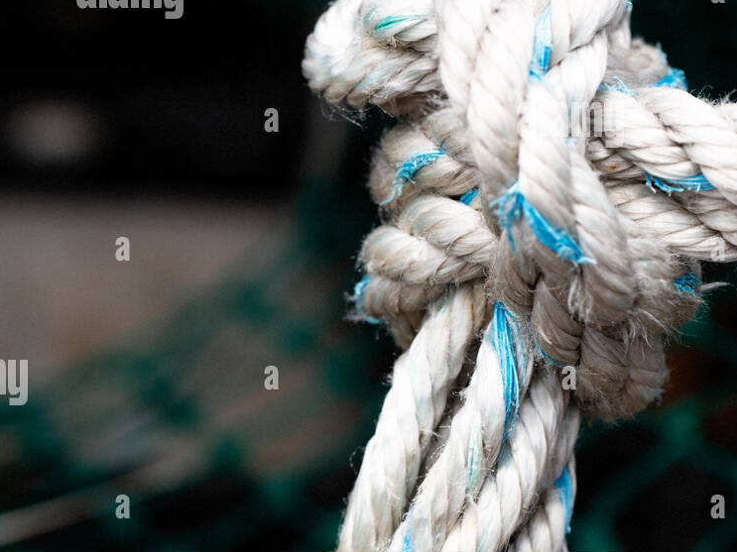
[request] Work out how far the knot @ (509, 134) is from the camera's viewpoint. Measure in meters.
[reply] about 0.319 meters
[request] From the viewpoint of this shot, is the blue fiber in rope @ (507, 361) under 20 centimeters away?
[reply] no
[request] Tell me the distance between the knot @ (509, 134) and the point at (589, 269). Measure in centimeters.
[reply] about 3.1 centimeters
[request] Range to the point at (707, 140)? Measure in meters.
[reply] about 0.329 meters
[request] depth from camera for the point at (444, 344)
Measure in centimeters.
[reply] about 35.7 centimeters
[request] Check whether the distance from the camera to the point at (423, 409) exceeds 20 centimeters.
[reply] yes
